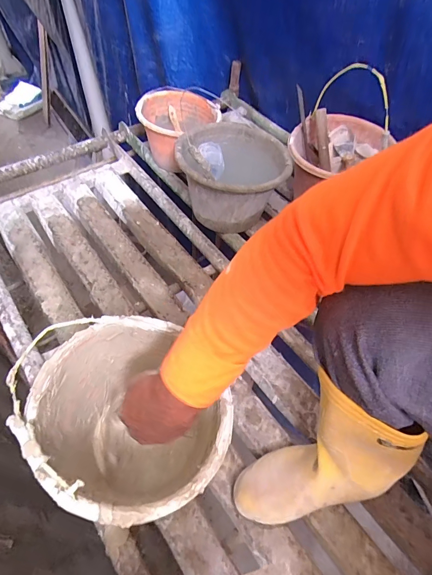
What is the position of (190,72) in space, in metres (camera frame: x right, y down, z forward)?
(-0.109, -0.920, 1.472)

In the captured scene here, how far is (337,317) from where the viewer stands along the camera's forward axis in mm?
310

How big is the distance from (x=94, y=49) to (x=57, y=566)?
2.30 metres

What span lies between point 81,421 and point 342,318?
0.49 metres

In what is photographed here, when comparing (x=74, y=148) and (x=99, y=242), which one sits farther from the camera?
(x=74, y=148)

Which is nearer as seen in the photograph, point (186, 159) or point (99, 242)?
point (186, 159)

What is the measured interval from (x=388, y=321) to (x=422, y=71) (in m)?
0.83

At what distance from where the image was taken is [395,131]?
0.94 m

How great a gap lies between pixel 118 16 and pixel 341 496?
1920 millimetres

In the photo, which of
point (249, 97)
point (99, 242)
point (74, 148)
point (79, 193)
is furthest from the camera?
point (249, 97)

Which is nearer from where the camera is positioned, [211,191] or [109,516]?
[109,516]

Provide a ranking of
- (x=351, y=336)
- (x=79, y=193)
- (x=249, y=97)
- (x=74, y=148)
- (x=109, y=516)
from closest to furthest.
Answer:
(x=351, y=336) < (x=109, y=516) < (x=79, y=193) < (x=74, y=148) < (x=249, y=97)

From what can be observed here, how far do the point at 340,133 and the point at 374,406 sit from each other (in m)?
0.86

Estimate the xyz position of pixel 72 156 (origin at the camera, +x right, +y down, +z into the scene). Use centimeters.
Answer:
(-48.5, -44.2, 115.9)

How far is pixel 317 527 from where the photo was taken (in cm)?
56.9

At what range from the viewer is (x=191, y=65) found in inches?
56.92

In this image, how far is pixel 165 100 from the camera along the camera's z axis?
3.620 ft

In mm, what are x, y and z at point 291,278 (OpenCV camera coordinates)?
(66, -8, 303)

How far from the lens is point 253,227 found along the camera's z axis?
967 mm

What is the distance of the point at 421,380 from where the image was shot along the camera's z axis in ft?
0.92

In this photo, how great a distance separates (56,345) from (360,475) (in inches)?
24.89

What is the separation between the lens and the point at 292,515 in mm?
537

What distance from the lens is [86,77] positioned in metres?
2.18
